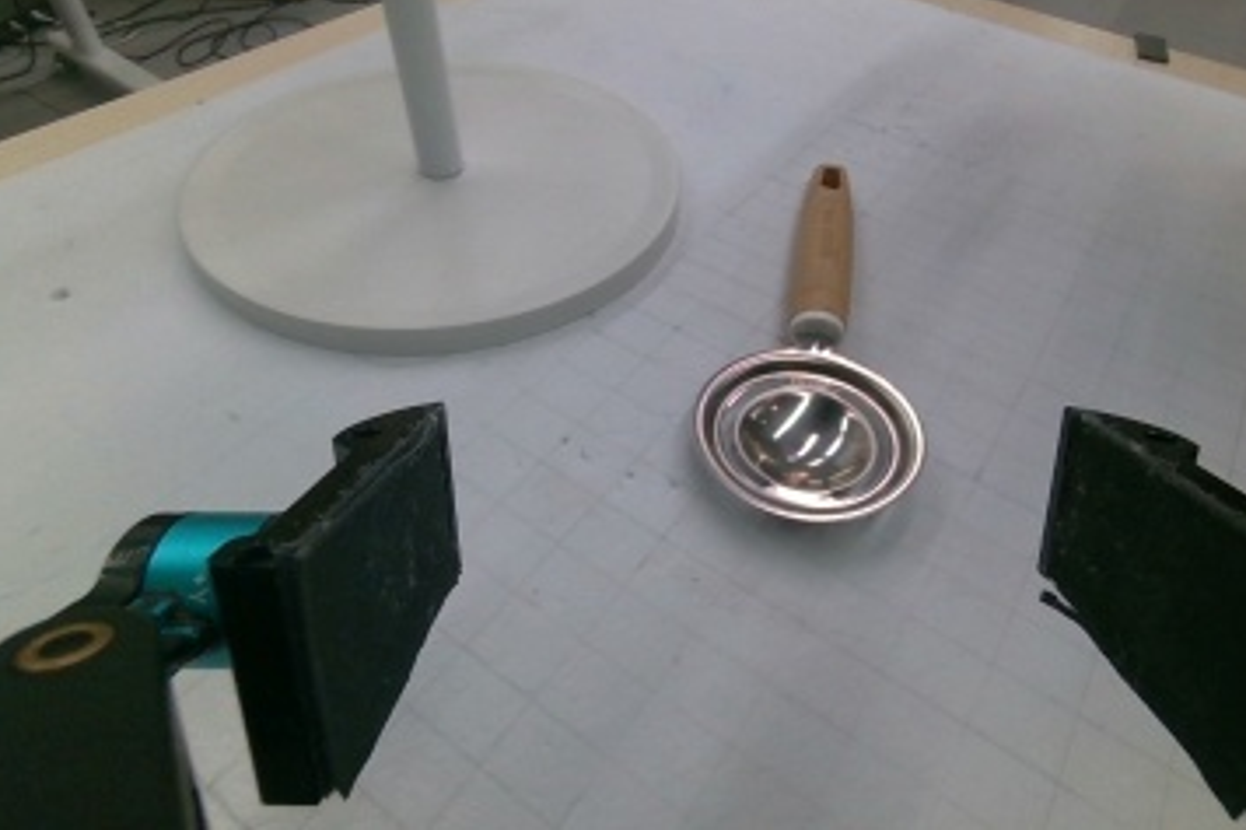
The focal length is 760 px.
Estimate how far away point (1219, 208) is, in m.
0.374
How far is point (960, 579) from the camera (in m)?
0.224
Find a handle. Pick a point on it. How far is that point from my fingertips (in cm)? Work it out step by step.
Where the fingertips would meet: pixel (741, 458), depth ≈ 11.4 cm
Handle: pixel (820, 246), depth ≈ 29.8 cm
Ahead = object depth − fingertip depth = 29.8 − 11.4 = 18.4 cm
Right of the fingertips ≈ 4.7 cm
Down from the fingertips ≈ -7.1 cm
Total distance = √(ahead² + right² + down²) = √(18.4² + 4.7² + (-7.1)²) = 20.3 cm
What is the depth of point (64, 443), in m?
0.236
